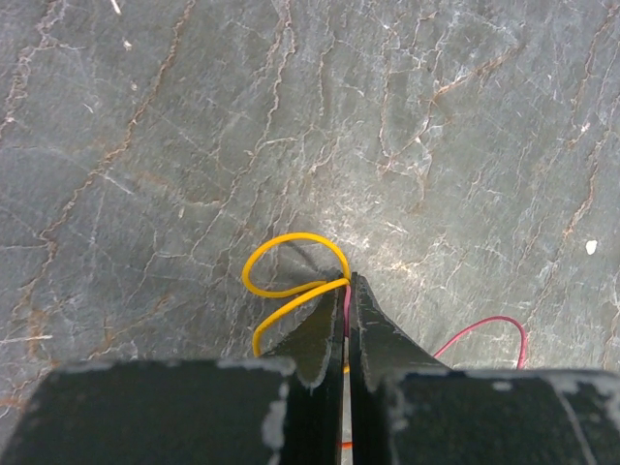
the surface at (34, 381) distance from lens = 13.2 centimeters
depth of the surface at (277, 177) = 14.7 centimeters
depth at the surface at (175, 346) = 14.1 centimeters
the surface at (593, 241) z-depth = 18.2 centimeters
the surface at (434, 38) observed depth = 15.9 centimeters
